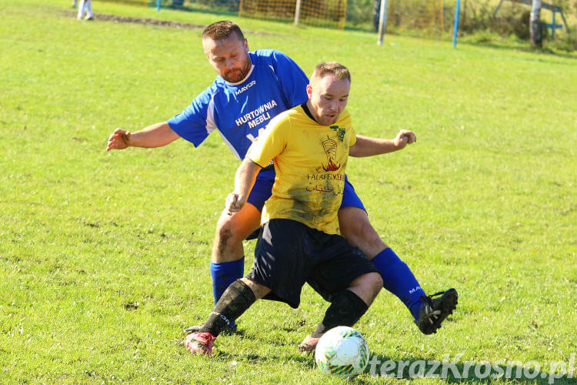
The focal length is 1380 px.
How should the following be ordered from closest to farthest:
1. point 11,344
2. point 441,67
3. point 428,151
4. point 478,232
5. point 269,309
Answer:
point 11,344, point 269,309, point 478,232, point 428,151, point 441,67

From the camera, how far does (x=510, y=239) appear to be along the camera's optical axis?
55.7ft

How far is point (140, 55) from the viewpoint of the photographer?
37.4 m

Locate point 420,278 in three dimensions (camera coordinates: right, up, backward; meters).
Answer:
(1.30, -0.85, -13.62)

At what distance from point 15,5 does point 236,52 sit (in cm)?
4487

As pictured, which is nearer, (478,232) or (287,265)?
(287,265)

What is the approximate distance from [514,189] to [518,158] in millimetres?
4109

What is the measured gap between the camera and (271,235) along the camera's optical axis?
955 cm

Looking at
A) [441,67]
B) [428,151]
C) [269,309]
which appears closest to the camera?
[269,309]

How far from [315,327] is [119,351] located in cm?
212

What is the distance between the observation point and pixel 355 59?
4272 centimetres

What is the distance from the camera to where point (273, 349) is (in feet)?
33.0

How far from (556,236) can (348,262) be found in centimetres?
824

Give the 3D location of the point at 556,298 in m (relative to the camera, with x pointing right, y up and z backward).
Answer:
(2.55, -1.01, -13.12)

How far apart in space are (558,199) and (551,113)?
14.0 m

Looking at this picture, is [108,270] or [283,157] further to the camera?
[108,270]

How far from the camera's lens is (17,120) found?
930 inches

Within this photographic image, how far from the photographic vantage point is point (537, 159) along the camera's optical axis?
25.5 meters

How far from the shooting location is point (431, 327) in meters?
9.37

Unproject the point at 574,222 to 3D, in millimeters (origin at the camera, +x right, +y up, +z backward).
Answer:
(3901, -415, -18812)

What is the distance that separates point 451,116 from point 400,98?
3.12m

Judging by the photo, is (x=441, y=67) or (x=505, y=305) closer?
(x=505, y=305)

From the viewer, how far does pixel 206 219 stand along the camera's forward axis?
16.6m
